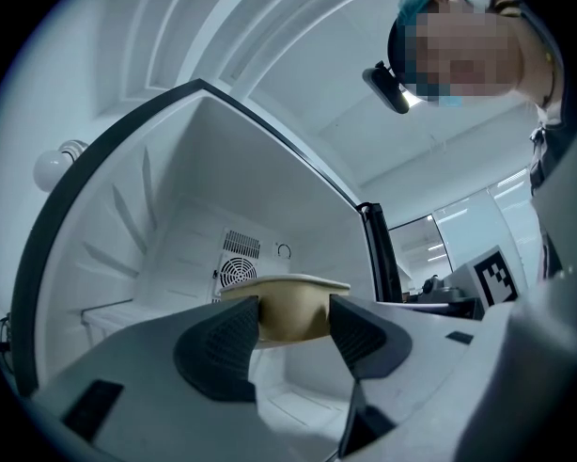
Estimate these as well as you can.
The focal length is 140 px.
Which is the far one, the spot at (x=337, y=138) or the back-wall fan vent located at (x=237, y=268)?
I think the spot at (x=337, y=138).

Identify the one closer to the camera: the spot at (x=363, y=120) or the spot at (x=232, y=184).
The spot at (x=232, y=184) is closest.

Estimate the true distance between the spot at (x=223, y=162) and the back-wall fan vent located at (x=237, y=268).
Approximately 212 millimeters.

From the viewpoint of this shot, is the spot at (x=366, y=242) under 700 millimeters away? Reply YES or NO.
YES

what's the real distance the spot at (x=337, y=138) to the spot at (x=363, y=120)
Around 487 millimeters.

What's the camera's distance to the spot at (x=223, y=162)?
202 millimeters or so.

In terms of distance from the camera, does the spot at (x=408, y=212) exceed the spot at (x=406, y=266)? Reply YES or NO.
NO

